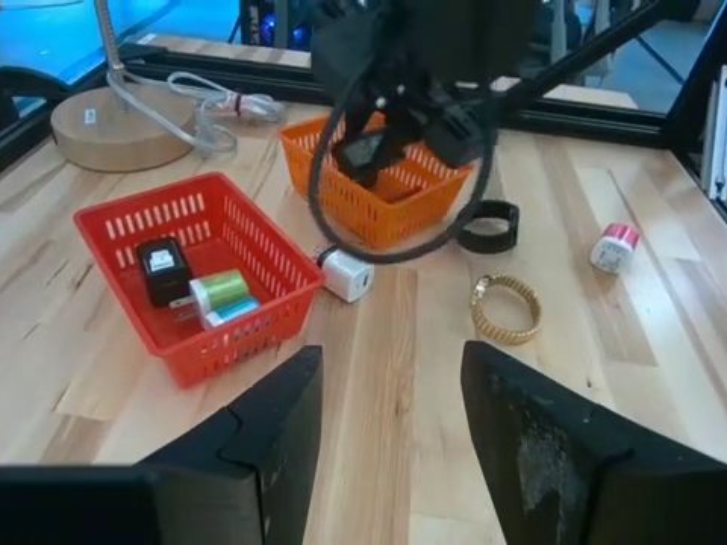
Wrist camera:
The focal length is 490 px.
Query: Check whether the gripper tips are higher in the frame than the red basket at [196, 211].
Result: No.
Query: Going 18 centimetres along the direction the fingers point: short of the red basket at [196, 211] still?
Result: Yes.
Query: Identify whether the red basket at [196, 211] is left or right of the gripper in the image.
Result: Left.
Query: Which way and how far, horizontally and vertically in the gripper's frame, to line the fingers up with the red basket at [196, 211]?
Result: Left 13.6 centimetres, then down 2.9 centimetres.
